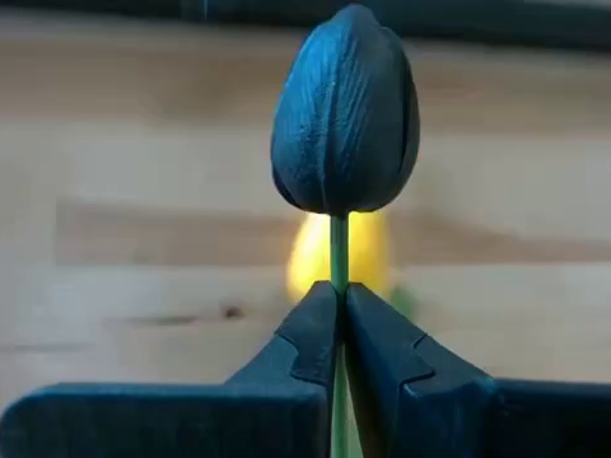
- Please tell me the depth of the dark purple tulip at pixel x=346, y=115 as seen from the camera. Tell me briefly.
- Somewhere near 87 mm.
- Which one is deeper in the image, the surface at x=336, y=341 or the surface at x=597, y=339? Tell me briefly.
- The surface at x=597, y=339 is farther.
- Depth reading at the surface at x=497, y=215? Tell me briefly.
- About 187 mm from the camera.
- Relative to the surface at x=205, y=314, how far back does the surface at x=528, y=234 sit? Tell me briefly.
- Something like 28 mm.
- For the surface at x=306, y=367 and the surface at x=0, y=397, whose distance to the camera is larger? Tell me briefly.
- The surface at x=0, y=397 is the more distant one.
